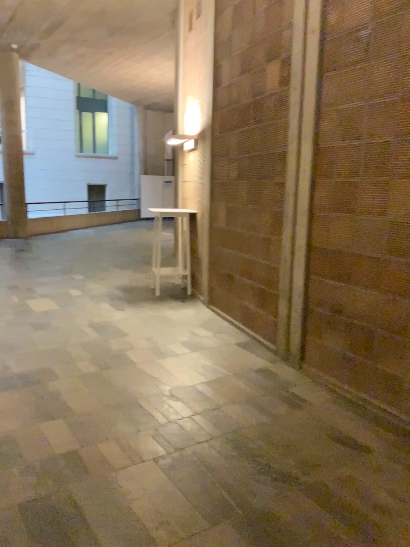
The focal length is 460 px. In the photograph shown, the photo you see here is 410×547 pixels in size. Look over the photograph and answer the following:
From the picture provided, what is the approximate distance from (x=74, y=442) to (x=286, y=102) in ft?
9.89

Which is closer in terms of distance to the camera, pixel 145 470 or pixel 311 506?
pixel 311 506

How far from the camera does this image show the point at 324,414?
3.08m

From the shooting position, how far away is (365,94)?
306 centimetres

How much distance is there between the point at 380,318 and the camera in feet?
10.1

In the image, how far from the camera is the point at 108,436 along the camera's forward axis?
8.97 ft

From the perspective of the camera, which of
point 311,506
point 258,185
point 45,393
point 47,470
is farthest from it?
point 258,185

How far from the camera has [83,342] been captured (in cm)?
432

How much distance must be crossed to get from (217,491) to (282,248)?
2230 millimetres

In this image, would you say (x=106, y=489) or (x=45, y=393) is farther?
(x=45, y=393)

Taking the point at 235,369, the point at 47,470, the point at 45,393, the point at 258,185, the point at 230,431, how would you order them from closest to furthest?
1. the point at 47,470
2. the point at 230,431
3. the point at 45,393
4. the point at 235,369
5. the point at 258,185

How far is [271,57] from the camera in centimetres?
402

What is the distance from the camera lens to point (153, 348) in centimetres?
422

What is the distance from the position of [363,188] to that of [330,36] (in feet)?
3.75

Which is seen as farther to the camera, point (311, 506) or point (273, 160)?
point (273, 160)

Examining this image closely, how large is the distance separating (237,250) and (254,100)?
149cm

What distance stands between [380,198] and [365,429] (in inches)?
58.7

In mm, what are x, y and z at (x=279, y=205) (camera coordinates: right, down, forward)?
(643, -580, 3969)

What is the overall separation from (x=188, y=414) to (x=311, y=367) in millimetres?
1220

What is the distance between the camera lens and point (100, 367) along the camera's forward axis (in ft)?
12.3

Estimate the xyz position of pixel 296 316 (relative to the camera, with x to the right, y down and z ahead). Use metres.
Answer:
(0.77, 0.37, 3.85)

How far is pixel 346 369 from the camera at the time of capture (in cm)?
339

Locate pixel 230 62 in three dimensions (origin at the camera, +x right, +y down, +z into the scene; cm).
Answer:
(26, -217, 473)
